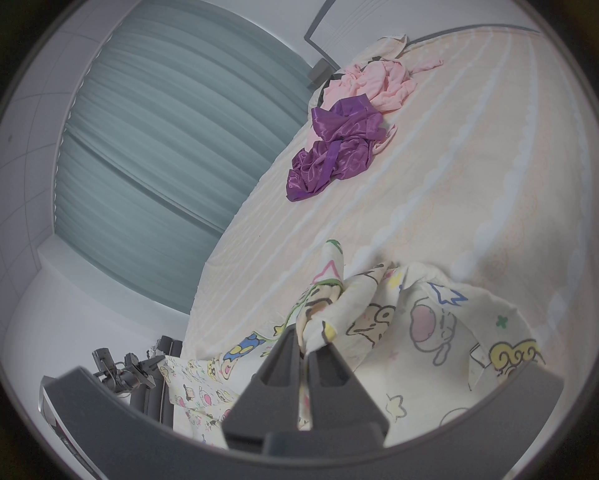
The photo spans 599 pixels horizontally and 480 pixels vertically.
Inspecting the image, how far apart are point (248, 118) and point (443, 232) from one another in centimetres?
152.2

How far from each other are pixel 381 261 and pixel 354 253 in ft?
0.12

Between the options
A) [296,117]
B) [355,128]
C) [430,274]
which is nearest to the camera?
[430,274]

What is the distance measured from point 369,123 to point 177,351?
8.627 feet

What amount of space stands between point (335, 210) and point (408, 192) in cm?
10.8

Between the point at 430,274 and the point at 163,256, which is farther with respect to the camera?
the point at 163,256

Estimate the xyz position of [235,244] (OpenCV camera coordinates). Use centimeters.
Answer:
(-27.5, 1.9, 67.7)

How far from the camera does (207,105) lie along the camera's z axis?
969 millimetres

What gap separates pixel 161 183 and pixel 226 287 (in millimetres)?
1418

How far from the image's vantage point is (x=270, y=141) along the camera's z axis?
49.61 inches

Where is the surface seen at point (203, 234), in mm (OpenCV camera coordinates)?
(-983, -60, 1521)

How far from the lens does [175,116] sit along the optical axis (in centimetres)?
92.7

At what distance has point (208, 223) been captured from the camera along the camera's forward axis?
4.876ft

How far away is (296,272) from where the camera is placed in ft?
0.78

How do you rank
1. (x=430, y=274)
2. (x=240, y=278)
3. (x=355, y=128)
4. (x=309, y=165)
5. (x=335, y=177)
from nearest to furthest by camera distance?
(x=430, y=274)
(x=355, y=128)
(x=335, y=177)
(x=309, y=165)
(x=240, y=278)

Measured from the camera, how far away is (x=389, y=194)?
17.0 centimetres

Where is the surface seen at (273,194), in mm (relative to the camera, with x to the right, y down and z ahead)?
(-91, -165, 576)

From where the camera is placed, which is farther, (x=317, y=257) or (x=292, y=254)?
(x=292, y=254)

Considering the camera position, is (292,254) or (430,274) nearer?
(430,274)

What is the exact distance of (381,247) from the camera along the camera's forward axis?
149 millimetres

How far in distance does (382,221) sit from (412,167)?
79mm

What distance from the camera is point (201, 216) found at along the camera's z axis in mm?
1433

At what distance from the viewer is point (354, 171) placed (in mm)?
232
